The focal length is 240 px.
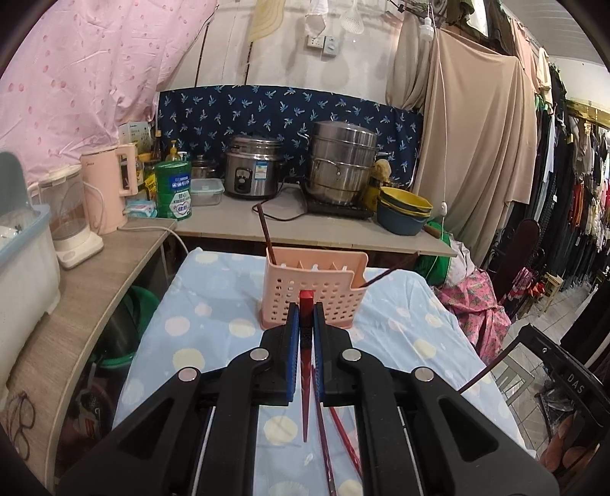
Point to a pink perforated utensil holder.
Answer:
[313, 292]

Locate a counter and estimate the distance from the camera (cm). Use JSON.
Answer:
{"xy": [324, 229], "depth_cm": 80.6}

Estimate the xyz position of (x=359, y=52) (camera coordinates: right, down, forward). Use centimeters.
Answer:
(30.5, -111.1, 96.5)

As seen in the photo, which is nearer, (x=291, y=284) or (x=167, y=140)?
(x=291, y=284)

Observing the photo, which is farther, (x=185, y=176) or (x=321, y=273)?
(x=185, y=176)

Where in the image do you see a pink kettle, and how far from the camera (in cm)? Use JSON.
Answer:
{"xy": [109, 187], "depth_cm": 46.1}

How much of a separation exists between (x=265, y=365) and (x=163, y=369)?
12.98 inches

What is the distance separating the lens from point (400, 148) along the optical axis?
1081mm

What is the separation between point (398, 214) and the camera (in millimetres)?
832

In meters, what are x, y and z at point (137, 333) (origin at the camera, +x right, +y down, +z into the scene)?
(-0.525, 0.267, 0.556)

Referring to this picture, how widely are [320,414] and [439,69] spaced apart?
1.454 metres

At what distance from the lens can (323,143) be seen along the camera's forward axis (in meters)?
0.817

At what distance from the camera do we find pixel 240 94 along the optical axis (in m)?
0.941

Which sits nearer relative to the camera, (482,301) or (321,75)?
(482,301)

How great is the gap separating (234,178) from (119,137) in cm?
61.1

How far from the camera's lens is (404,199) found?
3.220ft

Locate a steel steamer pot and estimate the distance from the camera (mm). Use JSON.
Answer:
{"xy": [341, 162], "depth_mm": 821}

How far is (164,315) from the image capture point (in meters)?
0.373

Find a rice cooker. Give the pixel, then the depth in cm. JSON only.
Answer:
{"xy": [254, 170], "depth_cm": 87.2}

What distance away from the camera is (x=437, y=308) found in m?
0.538

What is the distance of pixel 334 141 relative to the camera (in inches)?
31.25

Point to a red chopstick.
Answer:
(306, 366)

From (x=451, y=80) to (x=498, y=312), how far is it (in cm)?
119.3
